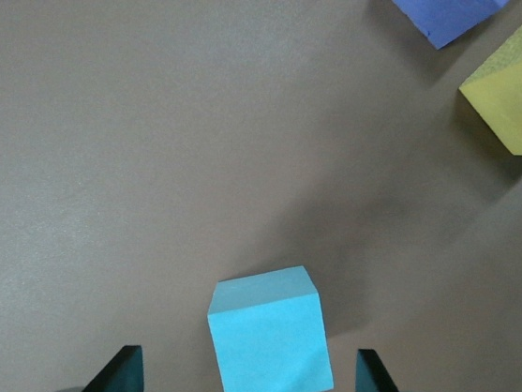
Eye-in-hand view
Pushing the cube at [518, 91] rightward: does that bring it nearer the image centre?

no

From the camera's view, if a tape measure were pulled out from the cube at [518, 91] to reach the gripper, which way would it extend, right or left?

left

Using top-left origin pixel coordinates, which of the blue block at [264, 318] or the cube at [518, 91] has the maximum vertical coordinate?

the blue block

